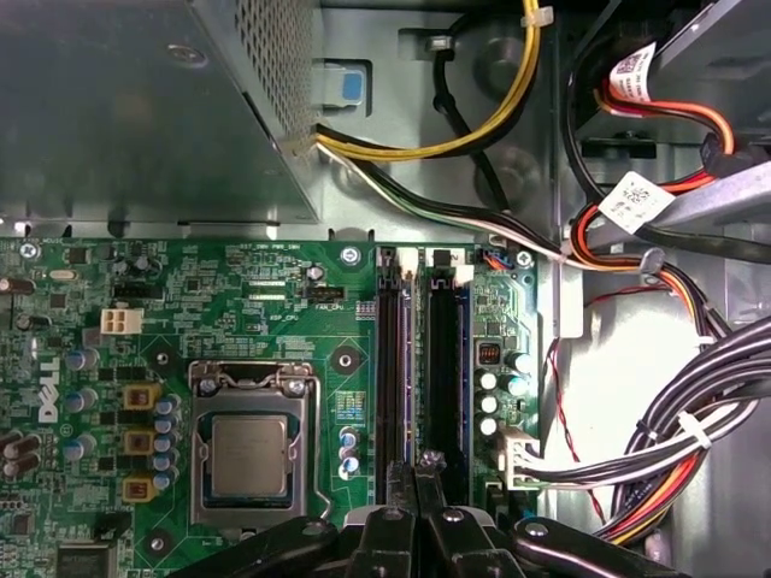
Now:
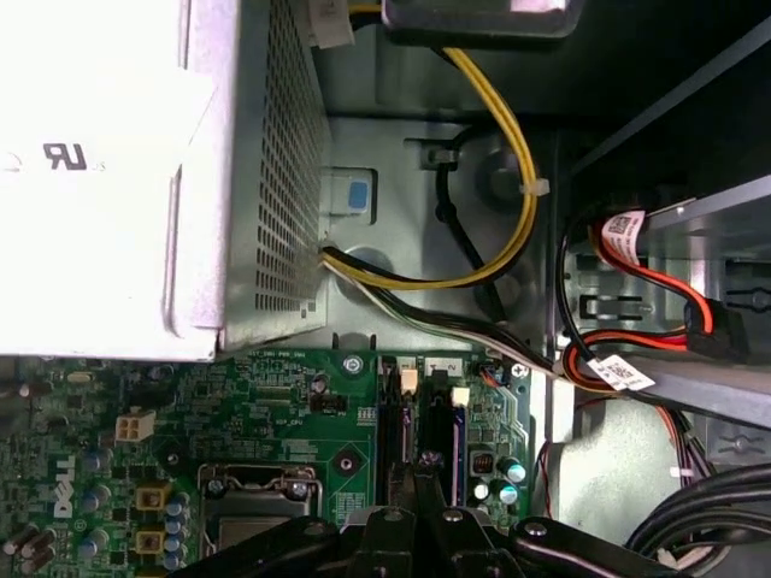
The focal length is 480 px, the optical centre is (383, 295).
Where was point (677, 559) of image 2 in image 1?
[699, 420]
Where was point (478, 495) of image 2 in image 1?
[485, 385]
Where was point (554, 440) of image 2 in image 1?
[563, 335]
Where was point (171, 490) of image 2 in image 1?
[161, 391]
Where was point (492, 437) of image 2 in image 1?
[498, 330]
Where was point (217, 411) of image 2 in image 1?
[208, 307]
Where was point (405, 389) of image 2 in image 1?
[405, 271]
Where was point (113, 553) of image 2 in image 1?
[102, 458]
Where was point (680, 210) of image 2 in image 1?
[694, 27]
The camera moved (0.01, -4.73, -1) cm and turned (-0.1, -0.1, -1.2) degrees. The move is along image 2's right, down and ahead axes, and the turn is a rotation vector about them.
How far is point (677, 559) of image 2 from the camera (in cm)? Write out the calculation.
Same point in image 1: (699, 420)
Lens distortion: small
Without the rotation = (699, 420) rotated by (0.1, 0.1, 1.2) degrees = (697, 426)
Parallax in y = 426 − 559 = -133 px
Pixels from centre = 426 − 295 = 131 px
Depth = (focal length × move down − pixels from centre × move ahead) ÷ parallax = (480 × (-4.73) − 131 × (-1)) ÷ (-133) = (-2270.4 − (-131)) ÷ (-133) = -2139.4 ÷ (-133) = 16.1 cm
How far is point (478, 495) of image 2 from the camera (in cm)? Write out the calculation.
Same point in image 1: (485, 385)
Lens distortion: small
Without the rotation = (485, 385) rotated by (0.1, 0.1, 1.2) degrees = (484, 386)
Parallax in y = 386 − 495 = -109 px
Pixels from centre = 386 − 295 = 91 px
Depth = (focal length × move down − pixels from centre × move ahead) ÷ parallax = (480 × (-4.73) − 91 × (-1)) ÷ (-109) = (-2270.4 − (-91)) ÷ (-109) = -2179.4 ÷ (-109) = 20.0 cm
